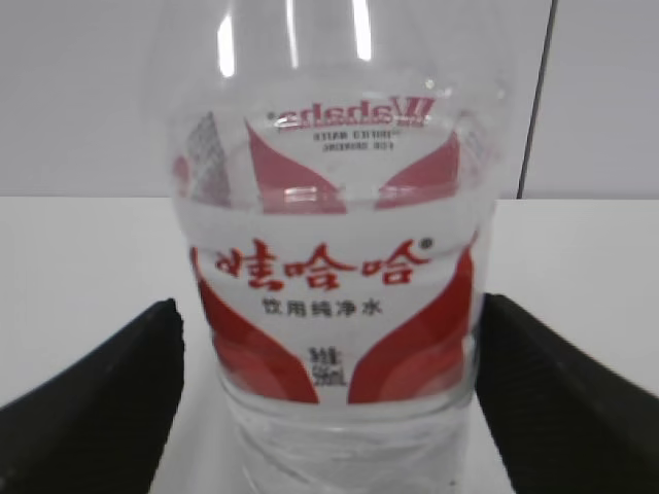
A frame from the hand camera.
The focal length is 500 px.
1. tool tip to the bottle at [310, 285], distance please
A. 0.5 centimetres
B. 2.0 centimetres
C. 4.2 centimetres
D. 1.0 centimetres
C.
